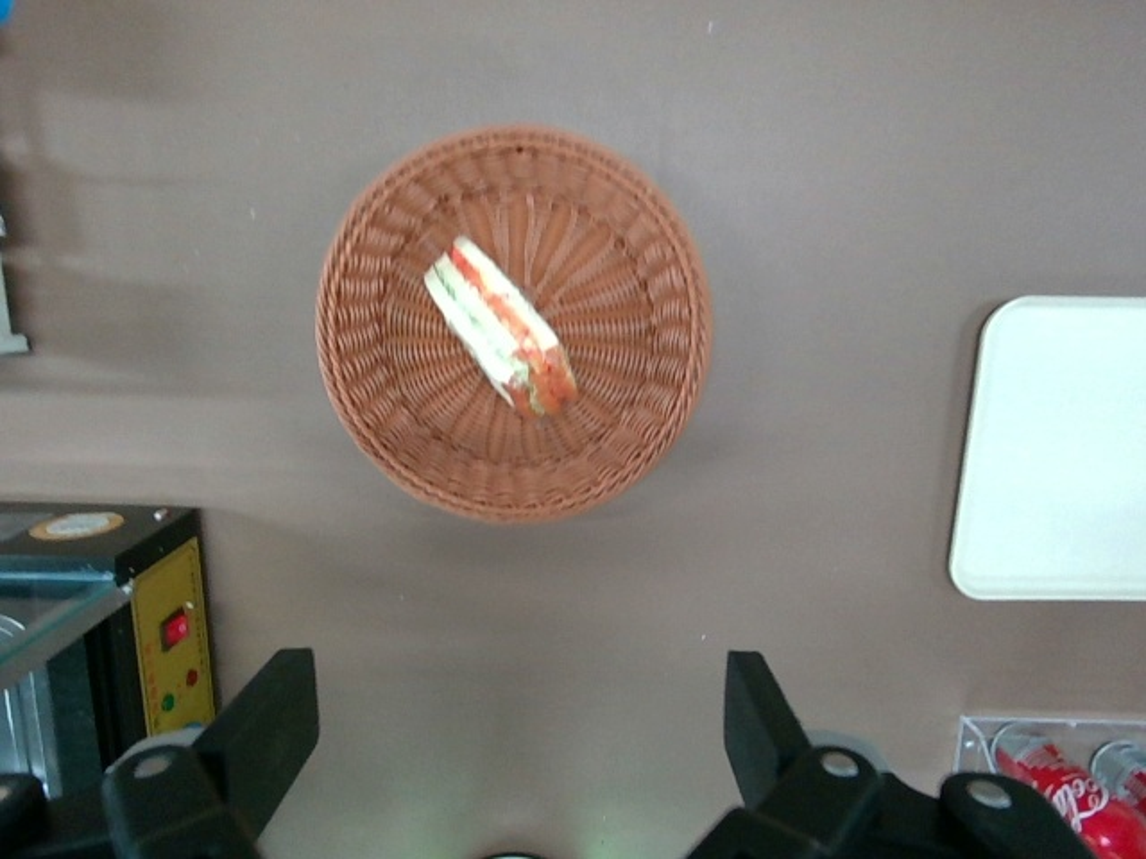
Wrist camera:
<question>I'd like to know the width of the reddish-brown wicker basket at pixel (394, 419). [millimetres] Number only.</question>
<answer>291</answer>
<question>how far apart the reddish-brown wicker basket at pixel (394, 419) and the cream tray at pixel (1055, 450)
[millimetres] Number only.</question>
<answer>558</answer>
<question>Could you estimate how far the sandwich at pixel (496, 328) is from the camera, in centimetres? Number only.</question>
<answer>46.4</answer>
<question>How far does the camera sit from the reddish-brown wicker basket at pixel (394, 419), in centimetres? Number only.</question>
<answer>55.6</answer>
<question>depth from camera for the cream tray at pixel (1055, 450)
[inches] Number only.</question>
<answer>23.3</answer>
